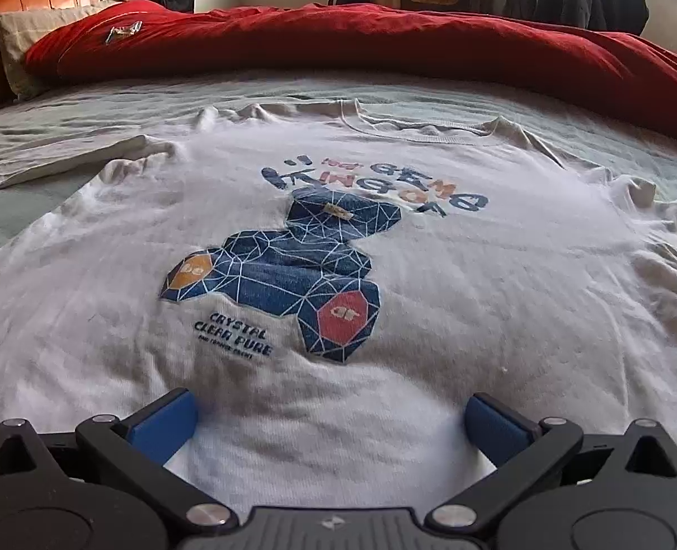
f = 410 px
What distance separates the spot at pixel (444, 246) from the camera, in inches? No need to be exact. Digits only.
8
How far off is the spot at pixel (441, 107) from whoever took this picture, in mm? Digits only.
452
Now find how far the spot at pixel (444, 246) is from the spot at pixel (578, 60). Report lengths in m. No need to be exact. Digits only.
0.55
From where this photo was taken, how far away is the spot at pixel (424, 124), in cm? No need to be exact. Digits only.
37
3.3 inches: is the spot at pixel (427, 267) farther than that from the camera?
yes
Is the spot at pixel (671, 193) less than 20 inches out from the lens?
yes
